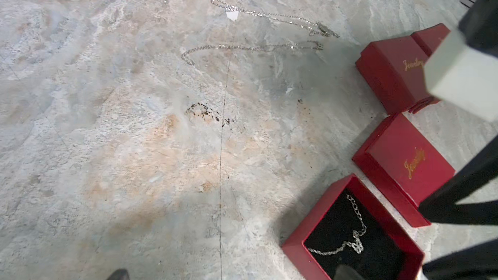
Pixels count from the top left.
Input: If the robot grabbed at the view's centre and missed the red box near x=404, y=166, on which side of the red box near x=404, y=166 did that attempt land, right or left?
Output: Left.
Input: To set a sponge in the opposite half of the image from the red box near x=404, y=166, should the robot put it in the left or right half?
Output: Left.
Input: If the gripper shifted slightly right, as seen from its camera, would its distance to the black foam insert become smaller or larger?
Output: Smaller.
